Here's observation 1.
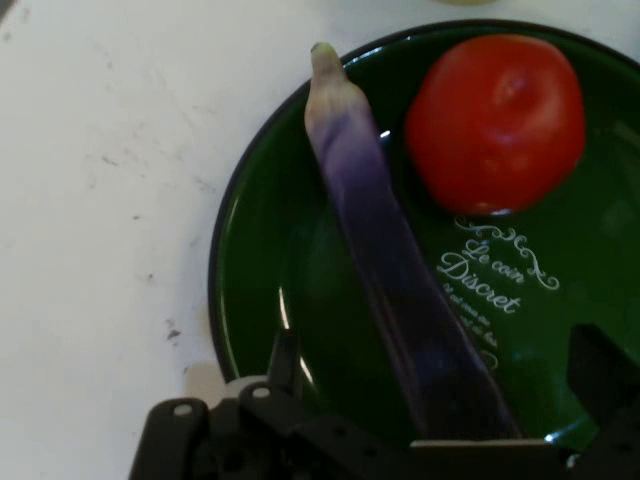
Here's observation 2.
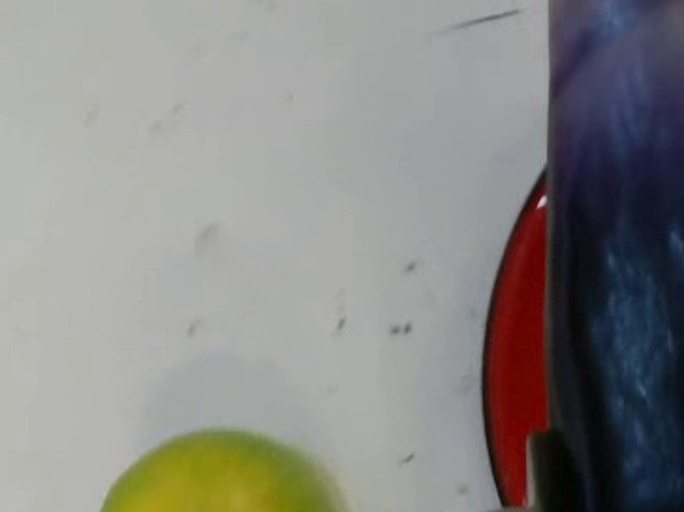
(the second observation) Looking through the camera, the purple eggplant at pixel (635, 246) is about 151 mm away.
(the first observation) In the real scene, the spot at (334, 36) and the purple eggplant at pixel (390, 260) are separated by 131 mm, point to point.
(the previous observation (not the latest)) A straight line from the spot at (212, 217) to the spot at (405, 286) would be 106 mm long.
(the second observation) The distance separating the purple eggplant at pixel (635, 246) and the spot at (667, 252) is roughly 4 mm.
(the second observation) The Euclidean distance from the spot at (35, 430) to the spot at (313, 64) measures 195 mm.
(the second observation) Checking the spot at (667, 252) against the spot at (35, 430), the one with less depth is the spot at (667, 252).
